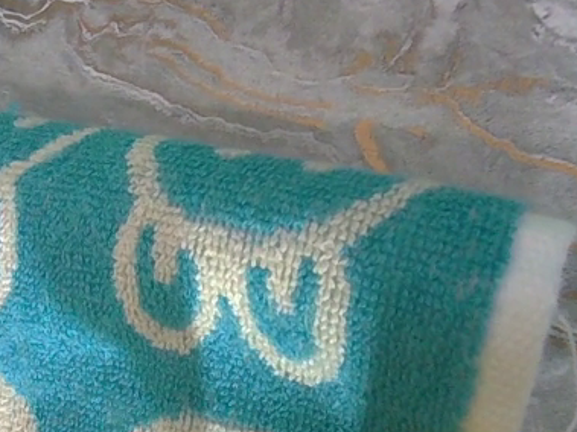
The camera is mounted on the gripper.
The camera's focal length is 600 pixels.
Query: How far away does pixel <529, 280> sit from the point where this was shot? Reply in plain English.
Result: In this image, the depth of pixel <529, 280> is roughly 7.8 cm.
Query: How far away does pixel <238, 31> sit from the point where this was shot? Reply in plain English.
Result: In this image, the depth of pixel <238, 31> is roughly 11.7 cm.
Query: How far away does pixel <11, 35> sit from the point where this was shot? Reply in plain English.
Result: In this image, the depth of pixel <11, 35> is roughly 14.1 cm.
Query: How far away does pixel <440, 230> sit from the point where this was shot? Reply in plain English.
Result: In this image, the depth of pixel <440, 230> is roughly 8.2 cm.
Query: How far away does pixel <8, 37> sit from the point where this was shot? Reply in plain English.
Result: In this image, the depth of pixel <8, 37> is roughly 14.1 cm.
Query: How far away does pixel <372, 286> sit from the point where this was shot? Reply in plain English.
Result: In this image, the depth of pixel <372, 286> is roughly 8.3 cm.
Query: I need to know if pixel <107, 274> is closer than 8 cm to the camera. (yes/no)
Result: No.
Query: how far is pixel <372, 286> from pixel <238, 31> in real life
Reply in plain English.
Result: Pixel <238, 31> and pixel <372, 286> are 6.1 cm apart.
